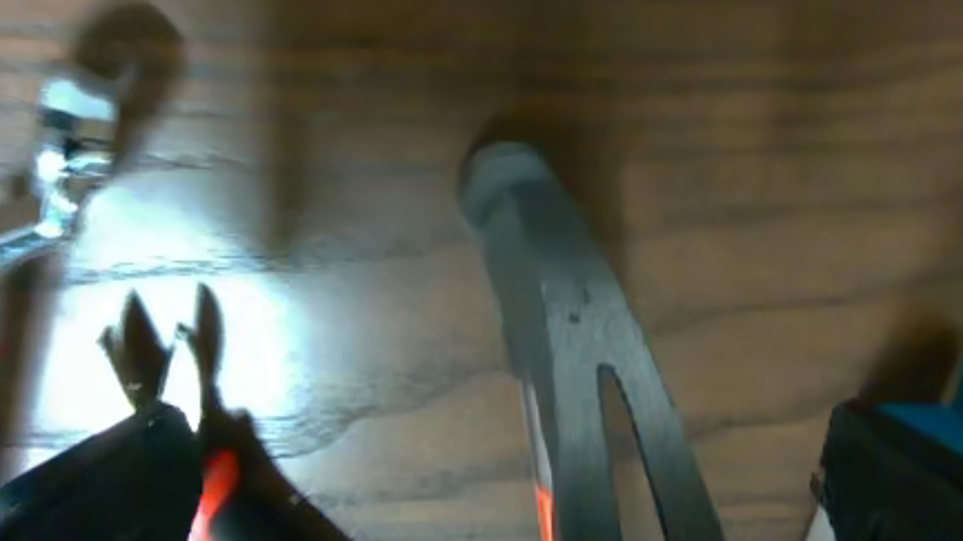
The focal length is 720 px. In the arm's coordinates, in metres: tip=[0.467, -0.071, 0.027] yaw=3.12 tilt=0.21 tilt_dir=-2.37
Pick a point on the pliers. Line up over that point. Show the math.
Pliers: pixel (207, 337)
Going straight down, the gripper lands at: (467, 342)
Error right in the picture ≈ -0.044 m
Error up in the picture ≈ 0.003 m
Picture right, in the arm's axes = (cos(yaw), sin(yaw)) = (cos(3.12), sin(3.12)) = (-1.000, 0.022)
Picture up, in the arm's axes = (-sin(yaw), cos(yaw)) = (-0.022, -1.000)
Move = error right * picture right + error up * picture up = -0.044 * (-1.000, 0.022) + 0.003 * (-0.022, -1.000) = (0.044, -0.004) m
New position = tip + move = (0.467, -0.071) + (0.044, -0.004) = (0.511, -0.075) m
Distance to move = sqrt(0.044^2 + (-0.004)^2) = 0.044 m
Already lined up (within 0.02 m)? 0.044 >= 0.02, so no
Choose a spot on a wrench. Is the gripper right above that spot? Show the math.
Wrench: pixel (25, 234)
Going straight down, the gripper lands at: (467, 342)
Error right in the picture ≈ -0.063 m
Error up in the picture ≈ 0.028 m
Picture right, in the arm's axes = (cos(yaw), sin(yaw)) = (cos(3.12), sin(3.12)) = (-1.000, 0.022)
Picture up, in the arm's axes = (-sin(yaw), cos(yaw)) = (-0.022, -1.000)
Move = error right * picture right + error up * picture up = -0.063 * (-1.000, 0.022) + 0.028 * (-0.022, -1.000) = (0.062, -0.029) m
New position = tip + move = (0.467, -0.071) + (0.062, -0.029) = (0.529, -0.100) m
Distance to move = sqrt(0.062^2 + (-0.029)^2) = 0.068 m
Lined up (within 0.02 m)? 0.068 >= 0.02, so no
